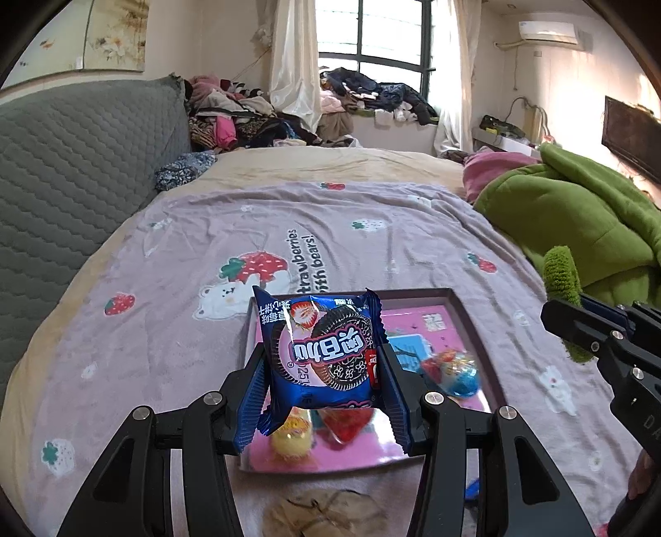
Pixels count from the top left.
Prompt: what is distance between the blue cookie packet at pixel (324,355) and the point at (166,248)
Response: Approximately 51.2 centimeters.

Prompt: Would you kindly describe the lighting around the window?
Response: Bright daylight comes through the window, making the view outside look washed out.

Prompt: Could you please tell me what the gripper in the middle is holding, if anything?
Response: It is holding a shiny blue packet with a picture of a dark sandwich cookie on it.

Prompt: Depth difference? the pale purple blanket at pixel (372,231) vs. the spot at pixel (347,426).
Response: That's about 31.5 centimeters.

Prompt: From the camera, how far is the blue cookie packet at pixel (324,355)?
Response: The camera is 10.2 centimeters from the blue cookie packet at pixel (324,355).

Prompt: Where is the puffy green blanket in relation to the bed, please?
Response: The puffy green blanket is bunched up on the right side of the bed.

